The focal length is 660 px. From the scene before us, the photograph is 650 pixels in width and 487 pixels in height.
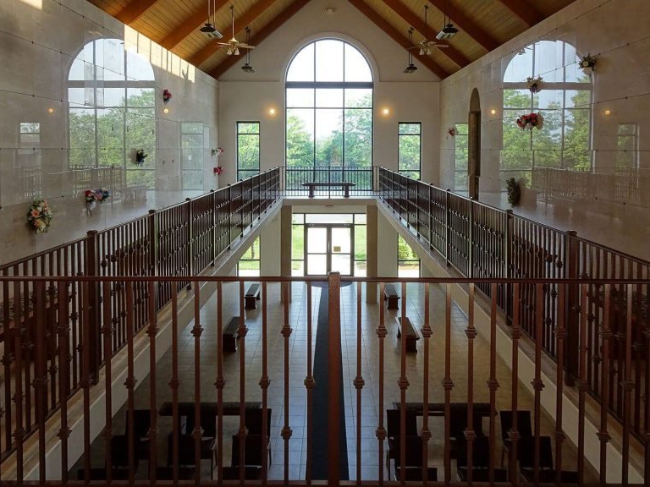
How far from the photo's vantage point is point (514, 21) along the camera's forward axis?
41.0 feet

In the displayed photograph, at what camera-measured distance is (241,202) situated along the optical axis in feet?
35.9

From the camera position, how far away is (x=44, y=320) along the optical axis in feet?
11.0

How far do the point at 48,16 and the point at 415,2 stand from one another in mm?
9715

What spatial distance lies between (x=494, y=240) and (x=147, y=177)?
8.43 meters

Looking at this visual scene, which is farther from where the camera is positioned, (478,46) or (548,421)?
(478,46)

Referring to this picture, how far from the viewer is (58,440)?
3.55m

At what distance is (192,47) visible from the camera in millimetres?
15798

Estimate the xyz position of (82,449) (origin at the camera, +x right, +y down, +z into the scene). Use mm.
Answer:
(-1434, 1219, 3922)

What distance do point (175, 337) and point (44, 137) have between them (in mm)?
6209

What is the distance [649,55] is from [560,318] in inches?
215

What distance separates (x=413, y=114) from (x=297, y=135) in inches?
144

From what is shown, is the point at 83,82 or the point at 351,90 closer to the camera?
the point at 83,82

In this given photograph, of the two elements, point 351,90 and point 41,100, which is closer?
point 41,100

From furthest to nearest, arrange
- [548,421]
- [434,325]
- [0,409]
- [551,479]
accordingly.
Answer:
[434,325] → [548,421] → [551,479] → [0,409]

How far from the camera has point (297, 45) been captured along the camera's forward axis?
20.1 meters

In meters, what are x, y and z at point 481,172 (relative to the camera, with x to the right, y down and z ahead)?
(3.61, -1.63, 15.21)

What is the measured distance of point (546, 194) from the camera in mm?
10747

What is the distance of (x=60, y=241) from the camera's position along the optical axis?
8893mm

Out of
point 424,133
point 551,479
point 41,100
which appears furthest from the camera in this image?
point 424,133

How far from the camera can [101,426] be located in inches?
171

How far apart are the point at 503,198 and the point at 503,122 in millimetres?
1533

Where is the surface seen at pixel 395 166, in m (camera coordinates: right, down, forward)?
(2.20, -2.39, 20.63)
